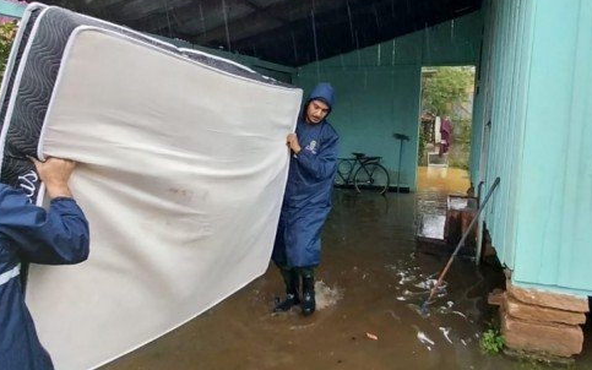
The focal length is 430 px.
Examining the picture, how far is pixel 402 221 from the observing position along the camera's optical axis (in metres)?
6.24

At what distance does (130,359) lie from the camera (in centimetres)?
289

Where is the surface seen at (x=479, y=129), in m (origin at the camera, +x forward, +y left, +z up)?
(6.29, -2.69, 0.83)

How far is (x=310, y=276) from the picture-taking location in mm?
3363

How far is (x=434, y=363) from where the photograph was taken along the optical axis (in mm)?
2805

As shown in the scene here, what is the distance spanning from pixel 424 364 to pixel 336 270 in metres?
1.65

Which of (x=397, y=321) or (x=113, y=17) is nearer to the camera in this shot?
(x=397, y=321)

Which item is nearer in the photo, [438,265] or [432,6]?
[438,265]

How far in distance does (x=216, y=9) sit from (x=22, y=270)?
390 cm

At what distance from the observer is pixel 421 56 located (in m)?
7.99

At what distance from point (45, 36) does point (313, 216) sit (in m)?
2.20

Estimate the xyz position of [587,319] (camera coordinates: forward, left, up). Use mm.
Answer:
(3211, -2117, -963)

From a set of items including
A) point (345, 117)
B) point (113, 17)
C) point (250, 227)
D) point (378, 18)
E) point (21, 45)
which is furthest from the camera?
point (345, 117)

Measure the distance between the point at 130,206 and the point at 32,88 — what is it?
1.78 feet

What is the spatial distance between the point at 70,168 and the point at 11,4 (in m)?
2.61

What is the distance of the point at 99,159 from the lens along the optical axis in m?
1.43

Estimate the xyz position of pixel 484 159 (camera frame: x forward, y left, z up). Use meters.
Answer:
(5.00, -2.19, 0.30)

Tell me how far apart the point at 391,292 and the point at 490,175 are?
1.57 meters

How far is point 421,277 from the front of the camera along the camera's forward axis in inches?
164

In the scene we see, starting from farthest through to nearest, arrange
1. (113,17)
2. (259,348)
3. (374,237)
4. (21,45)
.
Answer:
(374,237) → (113,17) → (259,348) → (21,45)

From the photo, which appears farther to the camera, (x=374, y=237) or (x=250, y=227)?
(x=374, y=237)

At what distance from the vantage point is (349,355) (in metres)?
2.91

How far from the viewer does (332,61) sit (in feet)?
28.3
